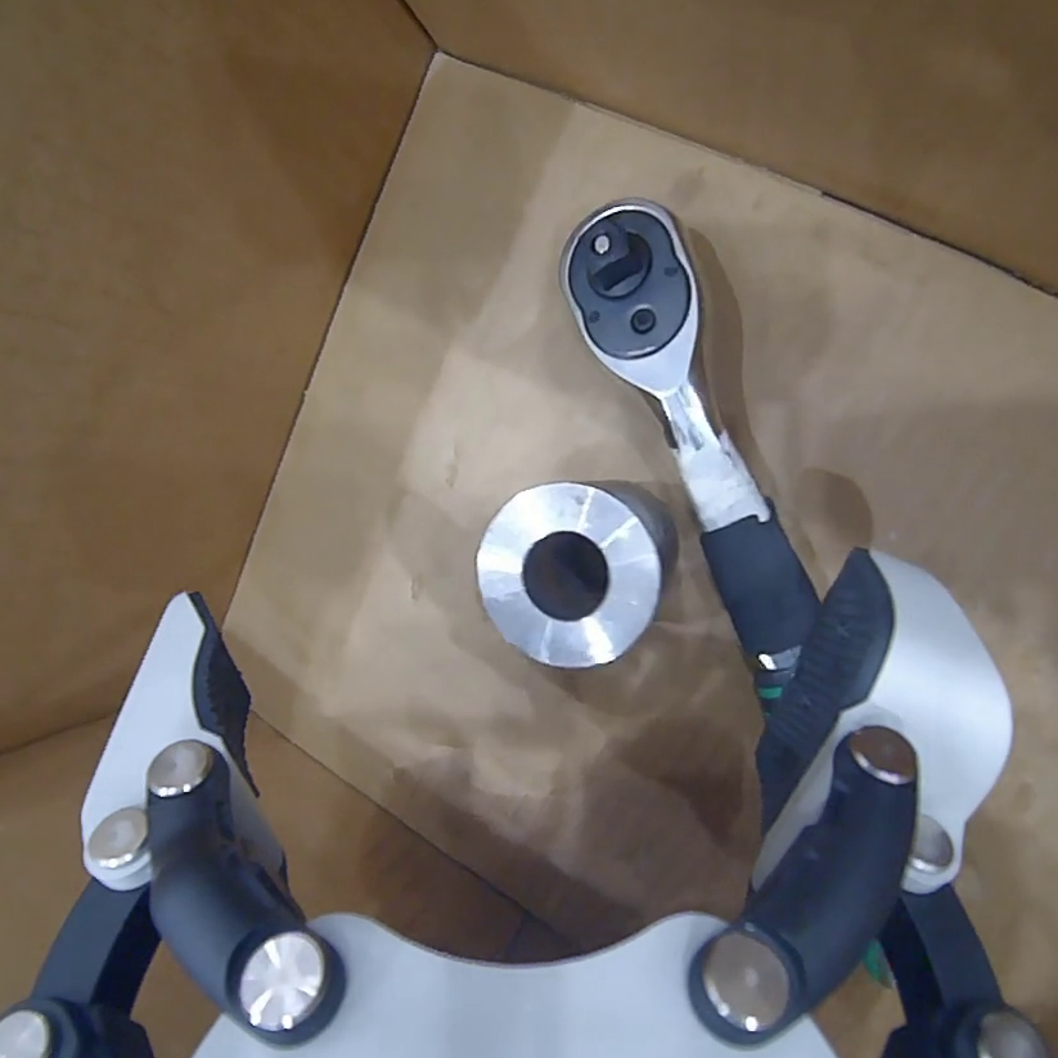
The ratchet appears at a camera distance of 140 millimeters.
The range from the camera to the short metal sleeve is 135 millimeters.
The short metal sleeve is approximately 40 millimeters in width.
